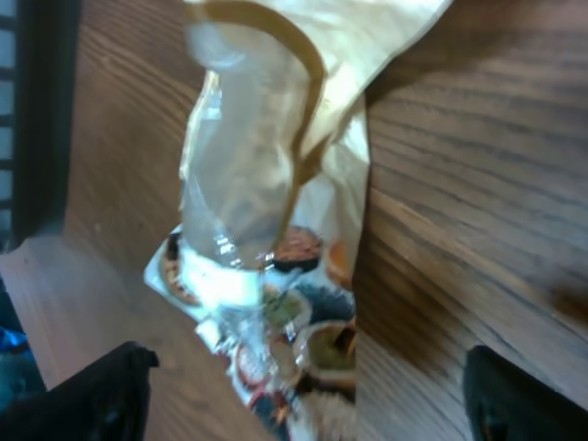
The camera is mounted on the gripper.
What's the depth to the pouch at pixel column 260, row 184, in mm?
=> Looks like 119 millimetres.
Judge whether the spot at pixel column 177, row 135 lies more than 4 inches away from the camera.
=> yep
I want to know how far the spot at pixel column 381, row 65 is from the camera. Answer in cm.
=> Close to 13.0 centimetres.
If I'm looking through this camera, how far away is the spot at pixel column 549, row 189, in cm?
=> That's 10.3 centimetres.
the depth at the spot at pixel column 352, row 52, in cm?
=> Depth: 12.7 centimetres.
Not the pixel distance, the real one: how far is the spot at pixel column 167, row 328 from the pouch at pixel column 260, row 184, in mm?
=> approx 178 millimetres
